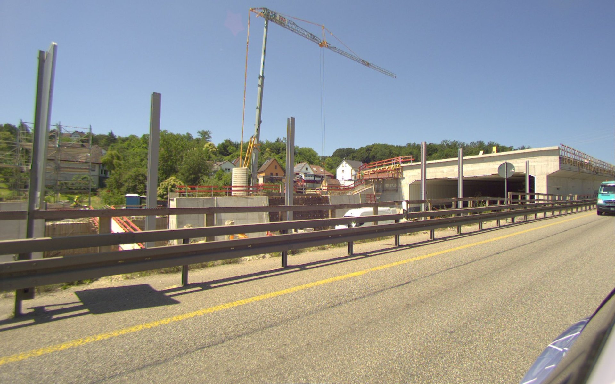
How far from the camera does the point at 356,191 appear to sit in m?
47.5

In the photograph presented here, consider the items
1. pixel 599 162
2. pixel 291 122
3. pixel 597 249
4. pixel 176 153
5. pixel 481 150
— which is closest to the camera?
pixel 597 249

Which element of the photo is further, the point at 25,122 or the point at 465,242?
the point at 25,122

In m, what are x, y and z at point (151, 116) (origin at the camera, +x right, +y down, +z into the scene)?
(-4.34, -1.98, 9.11)

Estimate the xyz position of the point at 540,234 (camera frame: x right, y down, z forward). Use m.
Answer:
(8.44, 1.57, 11.30)

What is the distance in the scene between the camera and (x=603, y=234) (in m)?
11.3

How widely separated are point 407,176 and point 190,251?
121ft

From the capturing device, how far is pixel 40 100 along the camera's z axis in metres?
4.73

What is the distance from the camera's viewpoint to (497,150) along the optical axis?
41.4 meters

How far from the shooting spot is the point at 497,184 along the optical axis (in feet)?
228

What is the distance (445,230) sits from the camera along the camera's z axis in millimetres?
12207

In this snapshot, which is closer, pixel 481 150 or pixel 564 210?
pixel 564 210

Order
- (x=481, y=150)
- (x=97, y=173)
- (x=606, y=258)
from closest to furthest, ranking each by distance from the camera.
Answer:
(x=606, y=258), (x=481, y=150), (x=97, y=173)

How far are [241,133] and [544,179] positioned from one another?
37963 millimetres

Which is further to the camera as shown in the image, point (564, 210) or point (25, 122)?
point (25, 122)

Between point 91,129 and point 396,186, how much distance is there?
130ft

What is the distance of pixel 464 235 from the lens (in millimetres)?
10980

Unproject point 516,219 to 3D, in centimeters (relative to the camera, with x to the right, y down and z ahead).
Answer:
(1127, 157, 1682)

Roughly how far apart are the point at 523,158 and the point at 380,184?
19992 millimetres

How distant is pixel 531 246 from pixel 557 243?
143 cm

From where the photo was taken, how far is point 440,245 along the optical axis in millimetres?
8872

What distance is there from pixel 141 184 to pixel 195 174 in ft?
39.6

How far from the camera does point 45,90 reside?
482 centimetres
